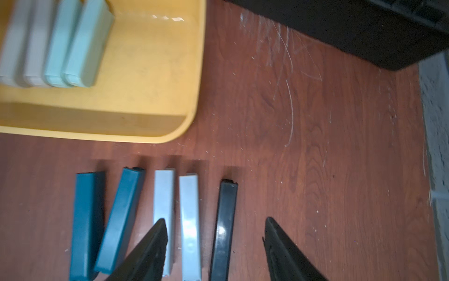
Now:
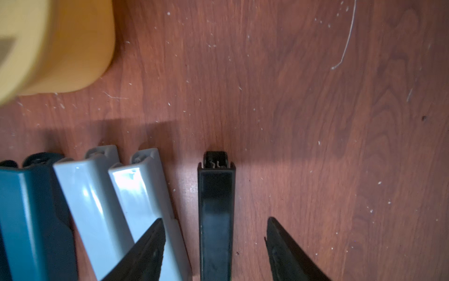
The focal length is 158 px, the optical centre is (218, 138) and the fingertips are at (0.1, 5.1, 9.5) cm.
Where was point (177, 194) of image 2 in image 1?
[202, 202]
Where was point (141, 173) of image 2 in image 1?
[194, 180]
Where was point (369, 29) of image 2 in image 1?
[300, 131]
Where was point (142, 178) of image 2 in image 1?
[194, 183]
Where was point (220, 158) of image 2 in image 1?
[229, 182]
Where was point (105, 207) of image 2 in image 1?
[171, 198]
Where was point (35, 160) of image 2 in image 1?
[137, 169]
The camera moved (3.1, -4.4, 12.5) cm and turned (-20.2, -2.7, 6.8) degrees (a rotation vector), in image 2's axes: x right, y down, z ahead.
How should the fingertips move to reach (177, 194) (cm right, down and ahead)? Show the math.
Same point in image 1: (202, 202)
Lens distortion: small, but non-square pixels can throw off triangulation
Depth ≈ 14.7 cm
Right of the camera ≈ -3.8 cm
Down from the camera ≈ 4.9 cm
From the fingertips = (right, down, depth) - fingertips = (-3.8, 4.9, 14.7) - (0.1, 5.1, 9.5) = (-3.9, -0.2, 5.2) cm
Between the fingers? no
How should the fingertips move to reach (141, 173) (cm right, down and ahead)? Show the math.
Same point in image 1: (194, 180)
Lens distortion: small
Corrected for the turn = (194, 180) rotated by (20.2, 2.7, -6.8) degrees = (204, 125)
Parallax in x = 204 - 141 = 63 px
Pixels from centre = 204 - 218 = -14 px
Depth = (focal length · move right - pixels from centre · move ahead) / parallax = (158 · 3.1 - (-14) · 12.5) / 63 = (489.8 - (-175)) / 63 = 664.8 / 63 = 10.6 cm
Right of the camera ≈ -5.2 cm
Down from the camera ≈ 2.2 cm
From the fingertips = (right, down, depth) - fingertips = (-5.2, 2.2, 10.6) - (0.1, 5.1, 9.5) = (-5.3, -2.9, 1.1) cm
Between the fingers? no
